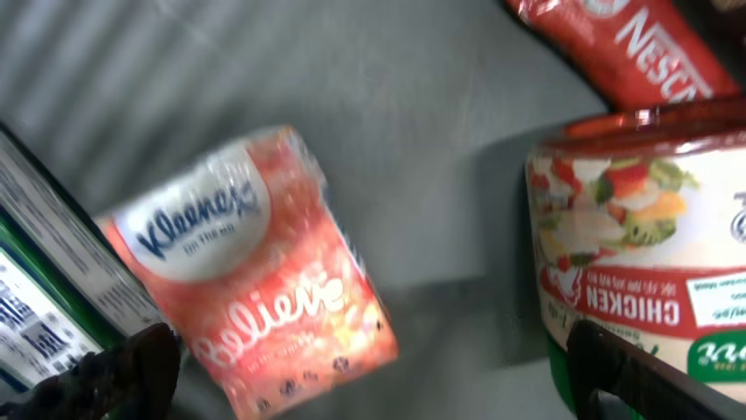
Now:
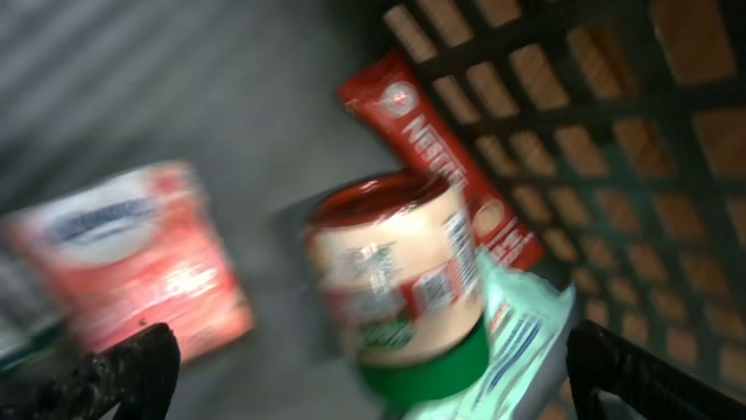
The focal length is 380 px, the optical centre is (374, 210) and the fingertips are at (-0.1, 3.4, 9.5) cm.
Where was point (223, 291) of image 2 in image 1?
[355, 308]
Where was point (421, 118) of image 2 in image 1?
[643, 14]
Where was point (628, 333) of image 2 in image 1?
out of view
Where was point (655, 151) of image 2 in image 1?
out of view
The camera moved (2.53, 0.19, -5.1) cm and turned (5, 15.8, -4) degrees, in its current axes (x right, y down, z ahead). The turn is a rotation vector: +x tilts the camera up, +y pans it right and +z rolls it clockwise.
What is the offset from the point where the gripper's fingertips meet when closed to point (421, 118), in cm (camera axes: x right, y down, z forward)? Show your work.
In image 1: (643, 14)
Lens distortion: small
Without the rotation = (643, 14) rotated by (-5, -15.8, 4) degrees = (512, 90)
Parallax in x = 512 - 421 = 91 px
Pixels from centre = 512 - 374 = 138 px
Depth = (focal length * move right - pixels from centre * move ahead) / parallax = (380 * 2.53 - 138 * (-5.1)) / 91 = (961.4 - (-703.8)) / 91 = 1665.2 / 91 = 18.3 cm
Right of the camera = (x - centre x) * depth / focal length = (421 - 374) * 18.3 / 380 = 2.3 cm
Down from the camera = (y - centre y) * depth / focal length = (118 - 210) * 18.3 / 380 = -4.4 cm
From the fingertips = (right, down, depth) - fingertips = (2.3, -4.4, 18.3) - (-0.1, 3.4, 9.5) = (2.4, -7.8, 8.8) cm
Would the fingertips close on that exact spot? no
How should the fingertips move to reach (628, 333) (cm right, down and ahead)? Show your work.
In image 1: out of view, so can't triangulate
Depth ~ 22.2 cm
Right of the camera ~ 15.1 cm
Down from the camera ~ 7.2 cm
From the fingertips = (right, down, depth) - fingertips = (15.1, 7.2, 22.2) - (-0.1, 3.4, 9.5) = (15.2, 3.8, 12.7) cm
Would the fingertips close on that exact spot? no
